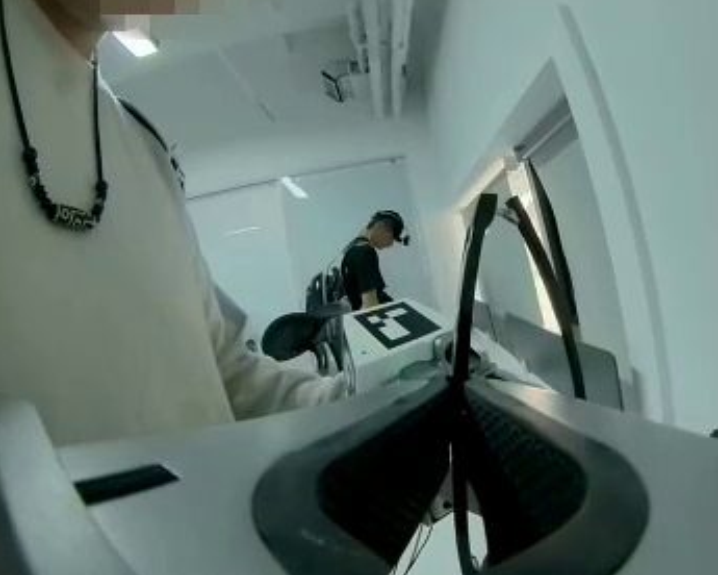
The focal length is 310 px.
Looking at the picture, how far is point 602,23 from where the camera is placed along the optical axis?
37.5 centimetres

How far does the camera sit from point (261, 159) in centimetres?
303.7

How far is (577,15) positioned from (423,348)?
830mm

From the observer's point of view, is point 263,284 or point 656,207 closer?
point 656,207

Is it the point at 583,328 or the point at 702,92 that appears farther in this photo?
the point at 583,328

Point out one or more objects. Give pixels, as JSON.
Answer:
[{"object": "glasses", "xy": [471, 294]}]

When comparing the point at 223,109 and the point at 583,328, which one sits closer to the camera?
the point at 583,328

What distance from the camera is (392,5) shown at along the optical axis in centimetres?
142.9

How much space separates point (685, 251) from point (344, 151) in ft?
9.66

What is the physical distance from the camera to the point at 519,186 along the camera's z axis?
139.9cm

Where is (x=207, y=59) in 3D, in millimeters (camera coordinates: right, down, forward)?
(-1835, -2340, 2919)

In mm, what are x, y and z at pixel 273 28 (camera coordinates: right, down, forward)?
(-958, -2308, 2396)

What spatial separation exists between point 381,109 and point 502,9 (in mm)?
2062

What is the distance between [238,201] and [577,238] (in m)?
3.04

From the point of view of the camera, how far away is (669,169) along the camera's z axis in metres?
0.35

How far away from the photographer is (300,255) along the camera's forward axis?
3.10m

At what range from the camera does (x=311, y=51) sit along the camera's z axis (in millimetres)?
2749

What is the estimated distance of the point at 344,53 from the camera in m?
2.69
